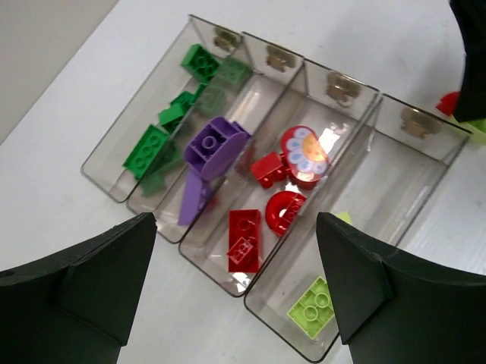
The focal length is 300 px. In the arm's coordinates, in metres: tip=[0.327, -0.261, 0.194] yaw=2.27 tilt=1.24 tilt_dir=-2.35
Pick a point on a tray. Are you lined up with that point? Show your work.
Tray: at (400, 155)
Spot straight below the gripper: (275, 248)
Error right in the image: about 0.128 m
Error up in the image: about 0.099 m
Image right, in the arm's axes = (cos(yaw), sin(yaw)) = (cos(2.27), sin(2.27)) = (-0.644, 0.765)
Image up, in the arm's axes = (-sin(yaw), cos(yaw)) = (-0.765, -0.644)
Move = error right * image right + error up * image up = 0.128 * (-0.644, 0.765) + 0.099 * (-0.765, -0.644) = (-0.158, 0.034) m
Target = tip + move = (0.327, -0.261) + (-0.158, 0.034) = (0.169, -0.227) m
Distance to move = sqrt((-0.158)^2 + 0.034^2) = 0.162 m
Lined up (within 0.02 m)? 0.162 >= 0.02, so no
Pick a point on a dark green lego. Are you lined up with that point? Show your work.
Dark green lego: at (200, 62)
Spot straight below the gripper: (275, 248)
Error right in the image: about -0.092 m
Error up in the image: about 0.240 m
Image right, in the arm's axes = (cos(yaw), sin(yaw)) = (cos(2.27), sin(2.27)) = (-0.644, 0.765)
Image up, in the arm's axes = (-sin(yaw), cos(yaw)) = (-0.765, -0.644)
Move = error right * image right + error up * image up = -0.092 * (-0.644, 0.765) + 0.240 * (-0.765, -0.644) = (-0.124, -0.225) m
Target = tip + move = (0.327, -0.261) + (-0.124, -0.225) = (0.203, -0.486) m
Distance to move = sqrt((-0.124)^2 + (-0.225)^2) = 0.257 m
Lined up (within 0.02 m)? 0.257 >= 0.02, so no
